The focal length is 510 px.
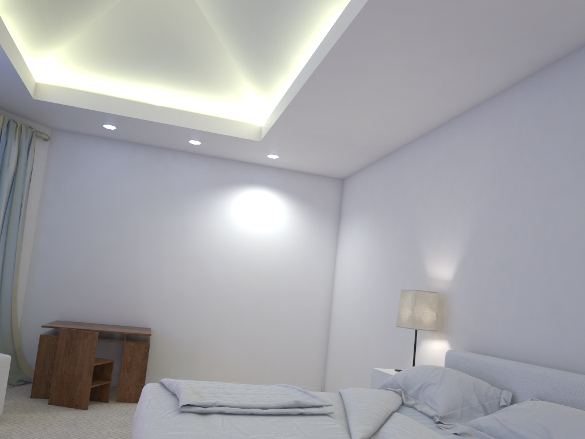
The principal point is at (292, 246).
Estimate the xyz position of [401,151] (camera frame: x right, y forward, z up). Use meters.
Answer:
(0.99, 4.57, 0.86)

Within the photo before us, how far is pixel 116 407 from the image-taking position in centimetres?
418

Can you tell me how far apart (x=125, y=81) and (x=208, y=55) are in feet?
2.63

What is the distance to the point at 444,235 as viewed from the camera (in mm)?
3717

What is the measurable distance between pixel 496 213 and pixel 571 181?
1.94 feet

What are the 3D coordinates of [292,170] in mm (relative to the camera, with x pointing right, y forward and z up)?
(3, 5783, 869)

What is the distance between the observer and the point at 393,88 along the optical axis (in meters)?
3.40

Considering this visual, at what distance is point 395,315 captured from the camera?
4283 millimetres

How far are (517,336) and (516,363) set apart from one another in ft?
0.91

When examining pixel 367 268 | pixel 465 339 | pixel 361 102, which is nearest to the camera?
pixel 465 339

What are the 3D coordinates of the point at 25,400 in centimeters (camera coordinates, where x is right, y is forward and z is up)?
(-217, 411, -125)

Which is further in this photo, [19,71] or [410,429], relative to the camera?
[19,71]

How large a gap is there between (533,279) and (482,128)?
117cm

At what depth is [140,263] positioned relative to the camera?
525 centimetres

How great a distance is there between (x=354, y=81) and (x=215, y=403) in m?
2.28

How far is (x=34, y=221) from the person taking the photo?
5.00 meters

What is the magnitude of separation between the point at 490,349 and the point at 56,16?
3.84 meters

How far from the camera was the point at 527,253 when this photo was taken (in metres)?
2.87

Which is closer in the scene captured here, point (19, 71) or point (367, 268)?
point (19, 71)

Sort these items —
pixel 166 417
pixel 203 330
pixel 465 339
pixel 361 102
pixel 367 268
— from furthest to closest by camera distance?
1. pixel 203 330
2. pixel 367 268
3. pixel 361 102
4. pixel 465 339
5. pixel 166 417

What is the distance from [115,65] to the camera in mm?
4384

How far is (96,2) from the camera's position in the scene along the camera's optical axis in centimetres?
382

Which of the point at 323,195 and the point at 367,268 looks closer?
the point at 367,268
